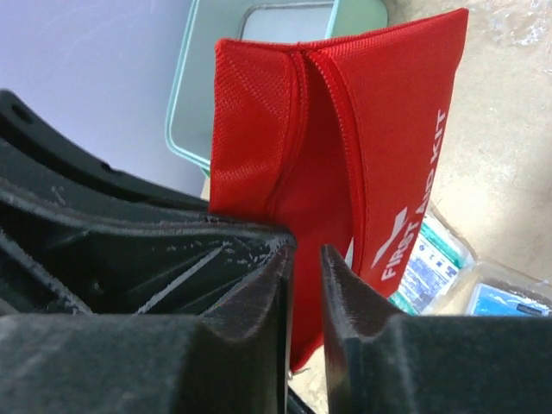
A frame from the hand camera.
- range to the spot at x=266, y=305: 0.09 meters.
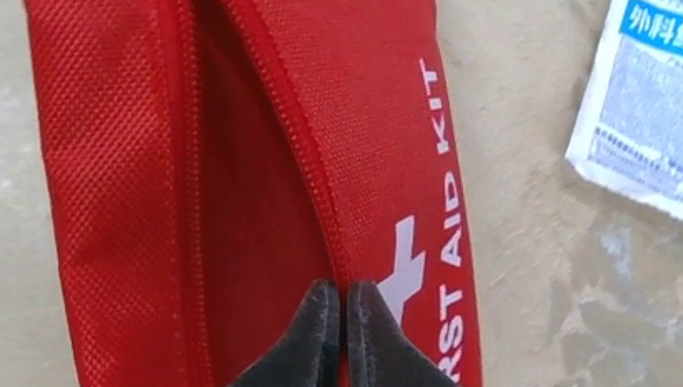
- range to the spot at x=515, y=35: 0.29 meters.
